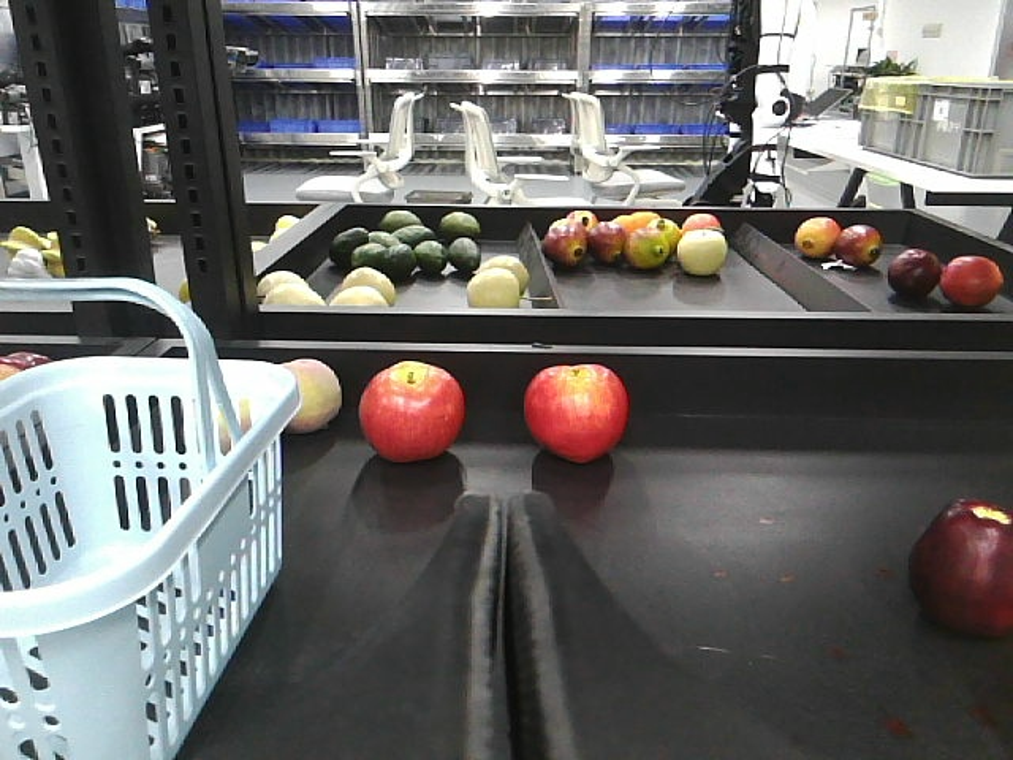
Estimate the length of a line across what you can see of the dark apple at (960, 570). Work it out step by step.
Actual span ≈ 8.4 cm
Edge pixels: (960, 499), (960, 634)
Span in pixels = 634 − 499 = 135 px
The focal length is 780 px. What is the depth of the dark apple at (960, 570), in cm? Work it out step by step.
Distance from the camera = focal length × actual span / span in pixels = 780 × 8.4 / 135 = 48.5 cm
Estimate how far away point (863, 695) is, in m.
0.463
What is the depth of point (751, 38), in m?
2.157
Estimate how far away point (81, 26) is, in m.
0.784
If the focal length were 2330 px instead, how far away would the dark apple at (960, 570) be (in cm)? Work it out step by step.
Distance from the camera = focal length × actual span / span in pixels = 2330 × 8.4 / 135 = 145.0 cm
